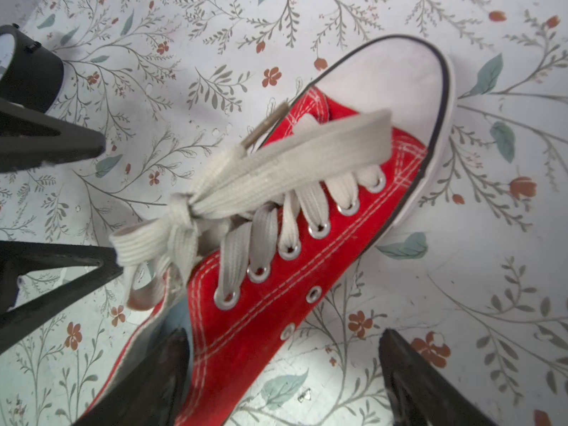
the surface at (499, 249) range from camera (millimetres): 125
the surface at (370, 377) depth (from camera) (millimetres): 130
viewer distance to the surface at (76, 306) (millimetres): 198
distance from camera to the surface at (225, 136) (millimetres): 189
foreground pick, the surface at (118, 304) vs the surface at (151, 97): surface at (118, 304)
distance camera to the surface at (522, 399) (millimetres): 111
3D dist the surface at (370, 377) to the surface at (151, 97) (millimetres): 269
